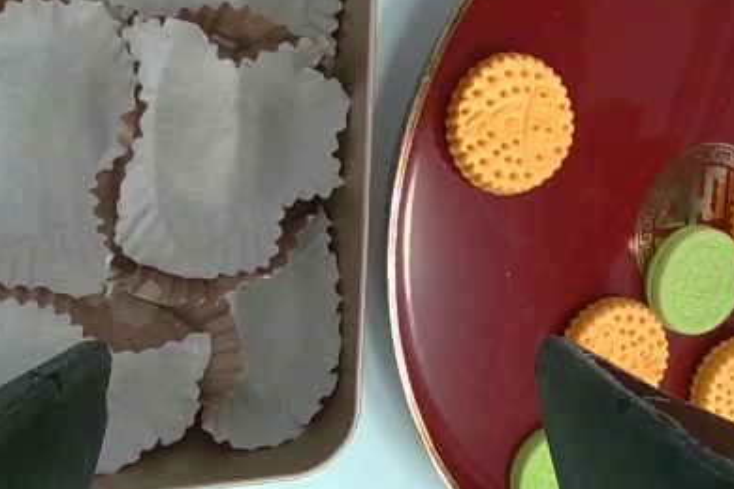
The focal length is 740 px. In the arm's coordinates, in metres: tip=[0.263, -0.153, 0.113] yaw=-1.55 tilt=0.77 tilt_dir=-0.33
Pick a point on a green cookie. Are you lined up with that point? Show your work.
Green cookie: at (697, 271)
Where the gripper would land if lowered straight down: (242, 284)
Gap right in the image ≈ 0.186 m
Gap up in the image ≈ -0.010 m
Image right, in the arm's axes = (cos(yaw), sin(yaw)) = (cos(-1.55), sin(-1.55)) = (0.021, -1.000)
Image up, in the arm's axes = (-sin(yaw), cos(yaw)) = (1.000, 0.021)
Move = gap right · image right + gap up · image up = 0.186 · (0.021, -1.000) + (-0.010) · (1.000, 0.021) = (-0.006, -0.186) m
Goal = tip + move = (0.263, -0.153) + (-0.006, -0.186) = (0.257, -0.339) m
Length of the move = √((-0.006)² + (-0.186)²) = 0.186 m
Lined up (within 0.02 m)? 0.186 ≥ 0.02, so no
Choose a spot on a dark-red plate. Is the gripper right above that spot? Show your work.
Dark-red plate: at (689, 79)
Where the gripper would land if lowered straight down: (242, 284)
Gap right in the image ≈ 0.181 m
Gap up in the image ≈ 0.065 m
Image right, in the arm's axes = (cos(yaw), sin(yaw)) = (cos(-1.55), sin(-1.55)) = (0.021, -1.000)
Image up, in the arm's axes = (-sin(yaw), cos(yaw)) = (1.000, 0.021)
Move = gap right · image right + gap up · image up = 0.181 · (0.021, -1.000) + 0.065 · (1.000, 0.021) = (0.069, -0.180) m
Goal = tip + move = (0.263, -0.153) + (0.069, -0.180) = (0.332, -0.333) m
Length of the move = √(0.069² + (-0.180)²) = 0.193 m
Lined up (within 0.02 m)? 0.193 ≥ 0.02, so no
